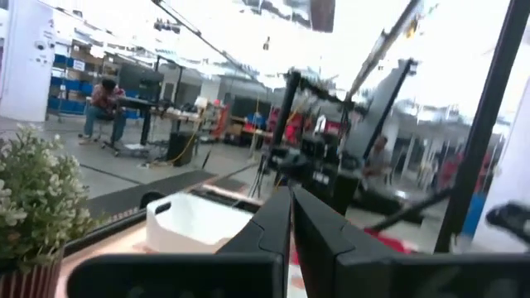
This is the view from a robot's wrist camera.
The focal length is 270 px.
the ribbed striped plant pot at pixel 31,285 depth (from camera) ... 244 millimetres
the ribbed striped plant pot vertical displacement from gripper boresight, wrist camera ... 143 millimetres down
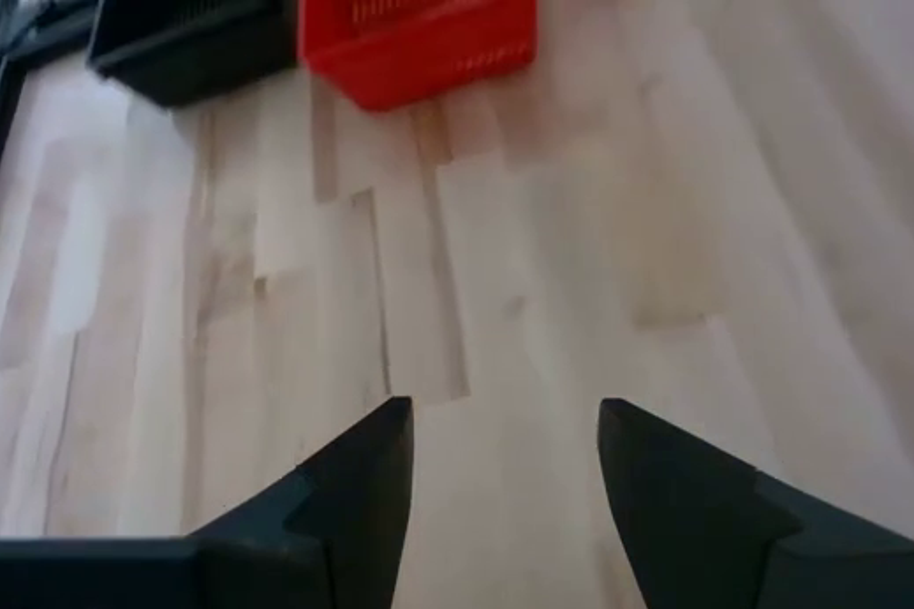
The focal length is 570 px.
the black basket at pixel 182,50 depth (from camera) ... 416 millimetres
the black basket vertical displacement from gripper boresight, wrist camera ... 102 millimetres up
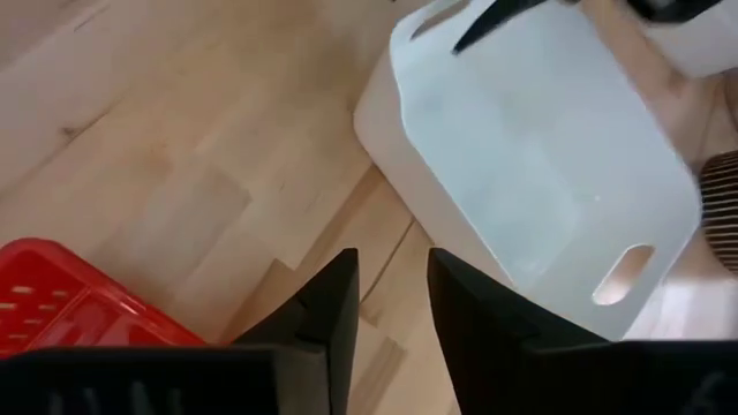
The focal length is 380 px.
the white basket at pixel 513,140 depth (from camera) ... 292 millimetres
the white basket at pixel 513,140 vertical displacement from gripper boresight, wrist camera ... 2 millimetres up
